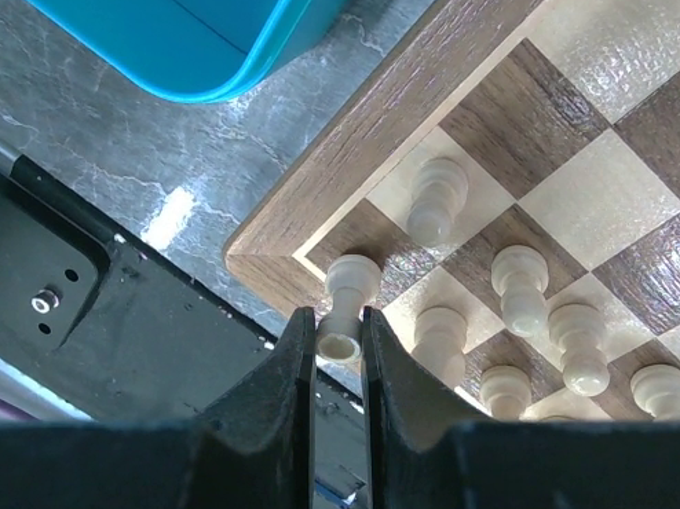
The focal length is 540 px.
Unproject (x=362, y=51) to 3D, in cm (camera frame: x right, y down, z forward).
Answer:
(0.7, -6.1, 16.1)

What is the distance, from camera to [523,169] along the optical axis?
0.464 feet

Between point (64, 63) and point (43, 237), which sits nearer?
point (64, 63)

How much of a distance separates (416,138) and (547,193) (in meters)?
0.038

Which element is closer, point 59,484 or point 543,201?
point 59,484

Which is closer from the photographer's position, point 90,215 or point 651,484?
point 651,484

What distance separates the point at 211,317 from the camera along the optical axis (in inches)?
8.99

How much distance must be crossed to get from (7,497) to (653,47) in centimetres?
14.1

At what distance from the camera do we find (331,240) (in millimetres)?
167

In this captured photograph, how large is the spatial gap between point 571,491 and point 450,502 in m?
0.015

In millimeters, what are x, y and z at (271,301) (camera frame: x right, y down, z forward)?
(-23, 16, 186)

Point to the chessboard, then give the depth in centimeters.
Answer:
(391, 116), 14.2 centimeters

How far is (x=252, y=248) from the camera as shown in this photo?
0.176 metres

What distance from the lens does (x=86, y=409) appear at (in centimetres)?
27.8

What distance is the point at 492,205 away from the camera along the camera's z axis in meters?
0.148

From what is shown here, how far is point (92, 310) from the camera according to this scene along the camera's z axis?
24.1cm

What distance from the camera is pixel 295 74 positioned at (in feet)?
0.554
